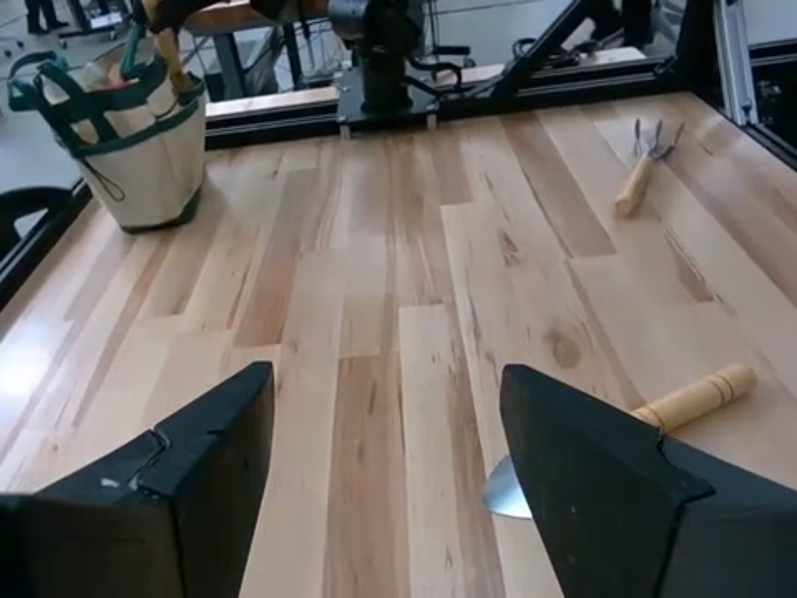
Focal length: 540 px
**How far laterally do the gripper fingers have to travel to be aligned with the wooden handle at (x=731, y=382) (cm)? A rough figure will do.**
right 21

**Question for the scene: gripper goes 40 centimeters ahead in its facing direction — is the wooden handle at (x=731, y=382) still beyond it? Yes or no?**
No.

